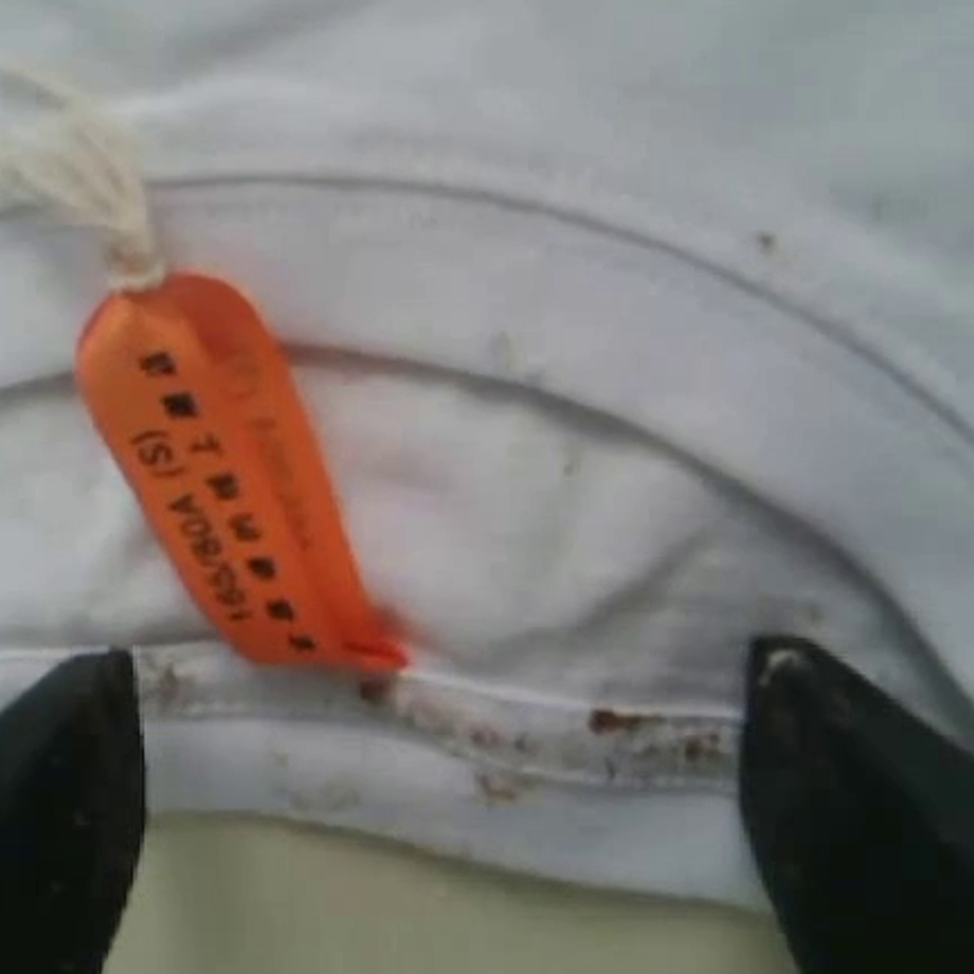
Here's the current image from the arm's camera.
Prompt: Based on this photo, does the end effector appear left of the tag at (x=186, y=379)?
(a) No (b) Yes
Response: a

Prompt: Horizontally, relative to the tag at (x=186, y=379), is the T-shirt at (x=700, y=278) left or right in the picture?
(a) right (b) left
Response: a

